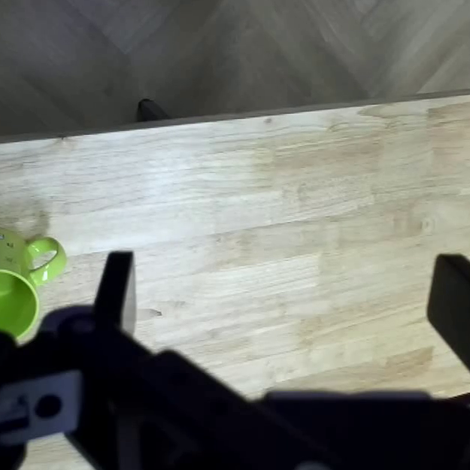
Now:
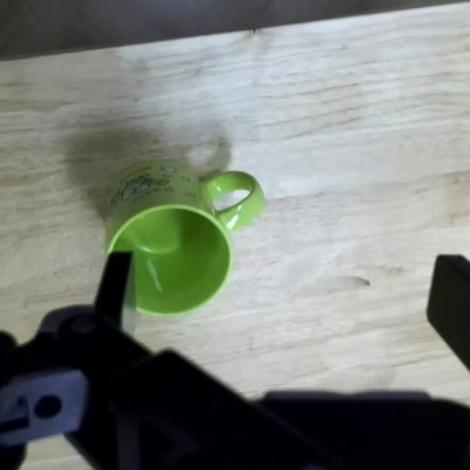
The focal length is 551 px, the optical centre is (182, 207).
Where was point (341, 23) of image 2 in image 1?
[125, 134]
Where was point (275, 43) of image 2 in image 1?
[78, 147]
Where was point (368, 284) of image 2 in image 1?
[160, 314]
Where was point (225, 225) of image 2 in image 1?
[35, 281]
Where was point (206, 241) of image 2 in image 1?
[27, 288]
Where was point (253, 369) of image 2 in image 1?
hidden
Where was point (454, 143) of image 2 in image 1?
[214, 214]
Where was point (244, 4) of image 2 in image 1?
[104, 65]
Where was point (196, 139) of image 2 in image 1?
[22, 212]
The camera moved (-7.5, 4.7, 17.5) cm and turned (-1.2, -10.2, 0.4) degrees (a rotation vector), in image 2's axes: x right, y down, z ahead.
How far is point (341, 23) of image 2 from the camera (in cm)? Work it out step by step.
Same point in image 1: (125, 134)
Lens distortion: small
With the camera's turn undone = (125, 134) rotated by (1.2, 10.2, -0.4) degrees = (223, 122)
Parallax in x = 223 - 341 = -118 px
Pixels from centre = 223 - 182 = 41 px
Depth = (focal length · move right - pixels from centre · move ahead) / parallax = (551 · (-7.5) - 41 · 17.5) / (-118) = (-4132.5 - 717.5) / (-118) = -4850 / (-118) = 41.1 cm
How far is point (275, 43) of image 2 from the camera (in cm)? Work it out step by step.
Same point in image 1: (78, 147)
Lens distortion: small
With the camera's turn undone = (78, 147) rotated by (1.2, 10.2, -0.4) degrees = (177, 137)
Parallax in x = 177 - 275 = -98 px
Pixels from centre = 177 - 182 = -5 px
Depth = (focal length · move right - pixels from centre · move ahead) / parallax = (551 · (-7.5) - (-5) · 17.5) / (-98) = (-4132.5 - (-87.5)) / (-98) = -4045 / (-98) = 41.3 cm
